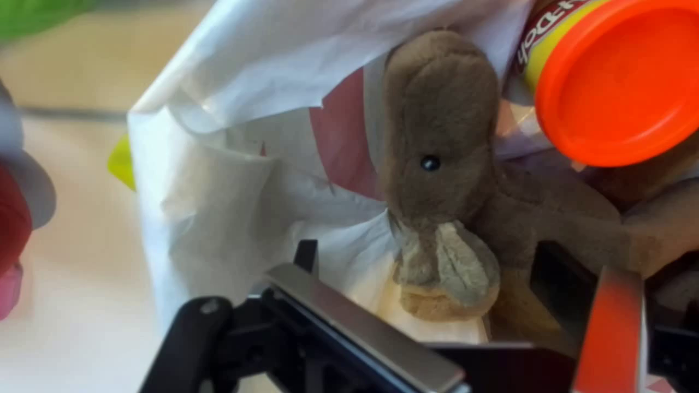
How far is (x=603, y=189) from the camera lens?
17.5cm

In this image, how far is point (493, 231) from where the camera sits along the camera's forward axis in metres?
0.160

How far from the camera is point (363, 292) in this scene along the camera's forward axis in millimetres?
173

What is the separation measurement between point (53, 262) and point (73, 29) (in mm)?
143

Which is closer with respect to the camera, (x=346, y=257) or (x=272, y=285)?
(x=272, y=285)

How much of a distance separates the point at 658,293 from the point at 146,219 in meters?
0.217

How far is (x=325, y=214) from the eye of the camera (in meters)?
0.169

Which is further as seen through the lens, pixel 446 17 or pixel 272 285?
pixel 446 17

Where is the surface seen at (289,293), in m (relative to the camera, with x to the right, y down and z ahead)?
(-0.017, 0.026, 0.108)

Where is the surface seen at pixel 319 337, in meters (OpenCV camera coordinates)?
(-0.007, 0.031, 0.090)

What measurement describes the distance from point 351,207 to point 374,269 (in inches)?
1.15

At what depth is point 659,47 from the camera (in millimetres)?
111

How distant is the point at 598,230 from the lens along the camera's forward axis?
15.9 centimetres

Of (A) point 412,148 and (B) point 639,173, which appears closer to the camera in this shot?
(A) point 412,148

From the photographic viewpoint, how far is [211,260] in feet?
0.414

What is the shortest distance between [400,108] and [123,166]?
0.106 metres

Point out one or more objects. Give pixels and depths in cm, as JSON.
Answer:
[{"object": "moose toy", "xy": [437, 131], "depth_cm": 13.4}, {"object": "orange lid", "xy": [617, 82], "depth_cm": 11.6}]

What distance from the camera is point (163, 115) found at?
0.108m
